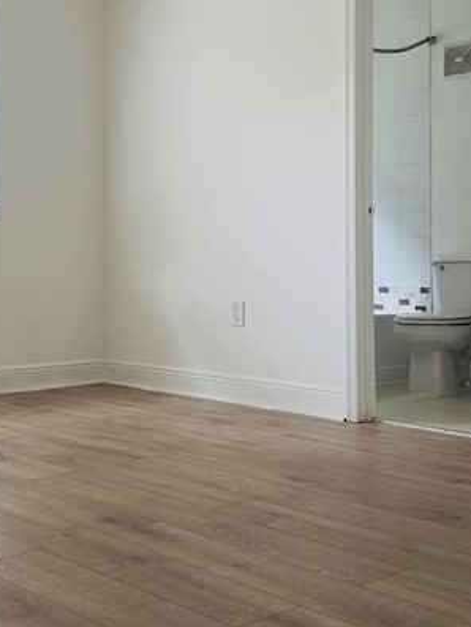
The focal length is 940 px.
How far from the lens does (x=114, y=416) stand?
13.3 feet

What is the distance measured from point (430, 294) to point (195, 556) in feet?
12.1

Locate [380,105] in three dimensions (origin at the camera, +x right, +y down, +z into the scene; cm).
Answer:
(87, -126, 571)

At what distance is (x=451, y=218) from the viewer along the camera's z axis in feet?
17.8

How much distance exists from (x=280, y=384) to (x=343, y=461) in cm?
109

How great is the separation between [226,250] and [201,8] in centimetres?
120

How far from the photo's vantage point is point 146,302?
490 cm

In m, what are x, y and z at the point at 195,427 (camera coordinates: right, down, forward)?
(-0.17, 0.45, 3.81)

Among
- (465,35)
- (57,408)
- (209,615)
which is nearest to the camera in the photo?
(209,615)

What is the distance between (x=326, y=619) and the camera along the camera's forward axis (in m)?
1.77

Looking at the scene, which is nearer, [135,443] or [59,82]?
[135,443]

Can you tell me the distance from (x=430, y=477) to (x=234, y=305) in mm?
1654

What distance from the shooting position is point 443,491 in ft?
9.18

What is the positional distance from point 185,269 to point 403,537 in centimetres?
255

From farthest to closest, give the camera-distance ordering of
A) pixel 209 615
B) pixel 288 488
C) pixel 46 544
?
pixel 288 488 > pixel 46 544 > pixel 209 615

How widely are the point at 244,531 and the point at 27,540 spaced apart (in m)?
0.52

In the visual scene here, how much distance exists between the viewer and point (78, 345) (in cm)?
501

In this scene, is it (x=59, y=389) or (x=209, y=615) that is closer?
(x=209, y=615)

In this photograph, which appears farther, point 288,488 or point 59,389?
point 59,389

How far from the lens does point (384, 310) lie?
573cm

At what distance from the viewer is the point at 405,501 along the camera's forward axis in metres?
2.68

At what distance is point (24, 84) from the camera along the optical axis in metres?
4.67

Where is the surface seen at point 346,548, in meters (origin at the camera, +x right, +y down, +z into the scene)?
(0.25, 0.53, 2.22)
